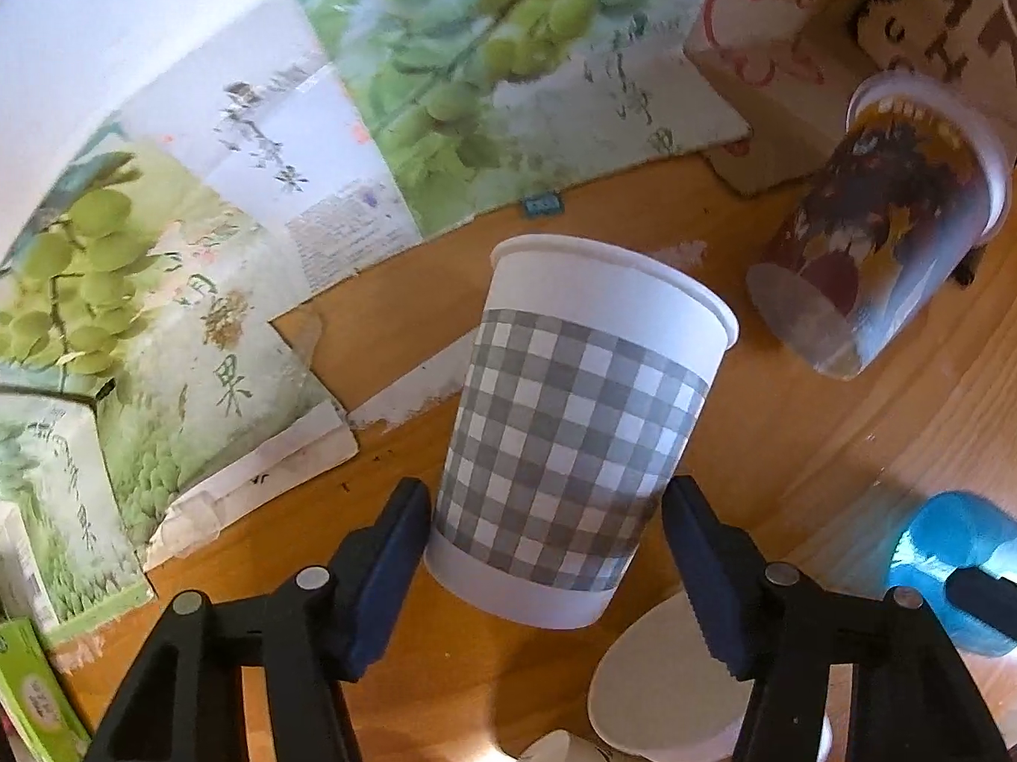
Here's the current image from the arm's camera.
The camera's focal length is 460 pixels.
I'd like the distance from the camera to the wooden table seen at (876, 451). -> 16 centimetres.
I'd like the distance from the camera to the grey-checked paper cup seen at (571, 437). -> 9 centimetres.
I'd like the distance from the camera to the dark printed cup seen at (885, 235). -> 11 centimetres.
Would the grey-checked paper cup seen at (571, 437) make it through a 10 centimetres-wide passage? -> Yes.
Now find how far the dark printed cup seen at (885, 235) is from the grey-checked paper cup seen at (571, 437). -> 12 centimetres.
